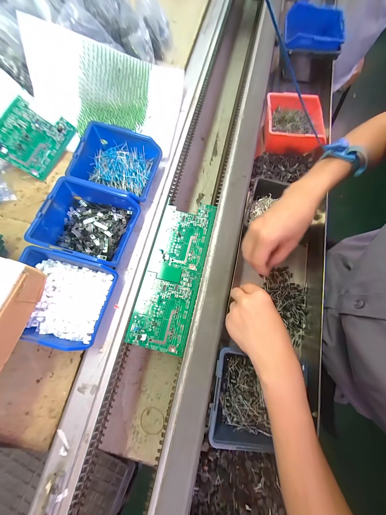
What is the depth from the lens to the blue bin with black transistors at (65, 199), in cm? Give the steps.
Opposite edges: (41, 206), (129, 237)
Actual size across the line of sight ≈ 15.4 cm
Apparent size = sqrt((129 - 41)^2 + (237 - 206)^2) = 93 px
Focal length ≈ 190 px
Distance from the camera = focal length * actual size / apparent size = 190 * 15.4 / 93 = 31.5 cm
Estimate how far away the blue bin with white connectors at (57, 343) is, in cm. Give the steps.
Opposite edges: (18, 259), (113, 288)
Actual size across the line of sight ≈ 15.0 cm
Apparent size = sqrt((113 - 18)^2 + (288 - 259)^2) = 99 px
Distance from the camera = focal length * actual size / apparent size = 190 * 15.0 / 99 = 28.8 cm
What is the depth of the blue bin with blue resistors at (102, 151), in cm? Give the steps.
Opposite edges: (78, 144), (155, 173)
Actual size across the line of sight ≈ 14.7 cm
Apparent size = sqrt((155 - 78)^2 + (173 - 144)^2) = 82 px
Distance from the camera = focal length * actual size / apparent size = 190 * 14.7 / 82 = 34.1 cm
